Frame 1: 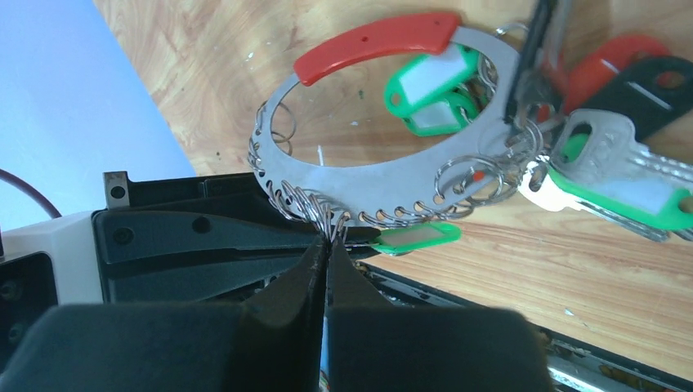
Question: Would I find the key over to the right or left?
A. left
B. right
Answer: B

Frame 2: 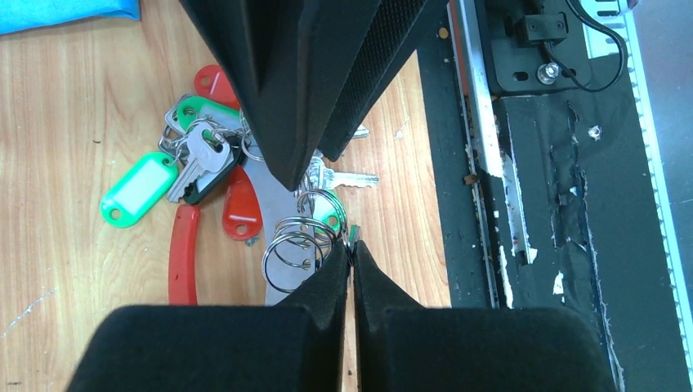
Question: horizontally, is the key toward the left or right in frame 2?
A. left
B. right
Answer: A

